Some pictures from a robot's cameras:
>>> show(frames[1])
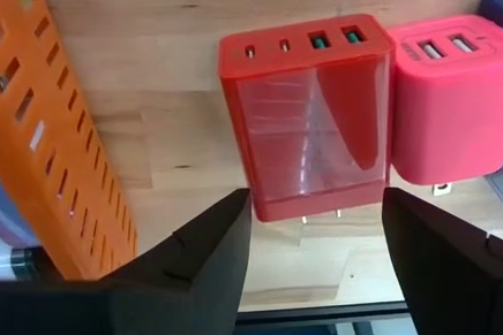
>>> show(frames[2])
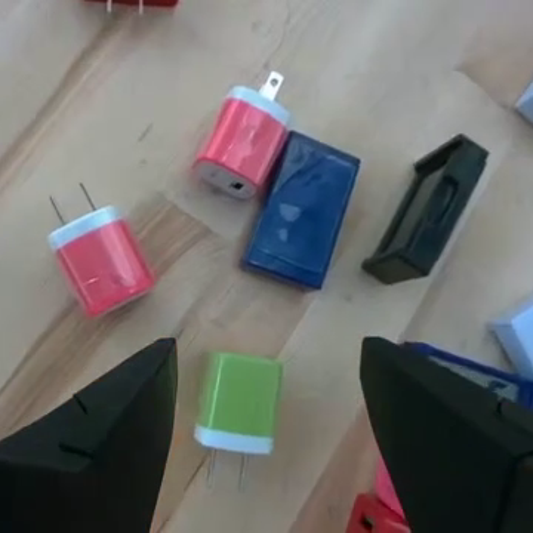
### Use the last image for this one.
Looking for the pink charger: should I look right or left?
left

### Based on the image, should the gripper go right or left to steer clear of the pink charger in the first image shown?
left

